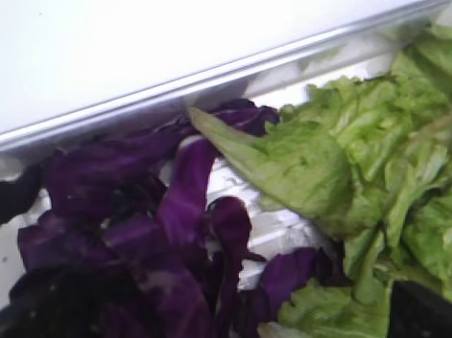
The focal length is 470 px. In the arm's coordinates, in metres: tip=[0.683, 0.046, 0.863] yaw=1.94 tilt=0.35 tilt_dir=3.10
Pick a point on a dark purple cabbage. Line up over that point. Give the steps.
Dark purple cabbage: at (156, 315)
Where the gripper would land: (207, 280)
Error right in the picture ≈ -0.018 m
Error up in the picture ≈ -0.008 m
Picture right, in the arm's axes = (cos(yaw), sin(yaw)) = (cos(1.94), sin(1.94)) = (-0.361, 0.933)
Picture up, in the arm's axes = (-sin(yaw), cos(yaw)) = (-0.933, -0.361)
Move = error right · picture right + error up · picture up = -0.018 · (-0.361, 0.933) + (-0.008) · (-0.933, -0.361) = (0.014, -0.014) m
New position = tip + move = (0.683, 0.046) + (0.014, -0.014) = (0.697, 0.032) m
Length of the move = √(0.014² + (-0.014)²) = 0.01980 m
Lined up to begin with (within 0.02 m)? 0.01980 < 0.02, so yes
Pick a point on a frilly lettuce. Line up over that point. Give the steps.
Frilly lettuce: at (397, 200)
Where the gripper would land: (207, 280)
Error right in the picture ≈ 0.065 m
Error up in the picture ≈ 0.029 m
Picture right, in the arm's axes = (cos(yaw), sin(yaw)) = (cos(1.94), sin(1.94)) = (-0.361, 0.933)
Picture up, in the arm's axes = (-sin(yaw), cos(yaw)) = (-0.933, -0.361)
Move = error right · picture right + error up · picture up = 0.065 · (-0.361, 0.933) + 0.029 · (-0.933, -0.361) = (-0.051, 0.050) m
New position = tip + move = (0.683, 0.046) + (-0.051, 0.050) = (0.632, 0.096) m
Length of the move = √((-0.051)² + 0.050²) = 0.071 m
Lined up to begin with (within 0.02 m)? 0.071 ≥ 0.02, so no
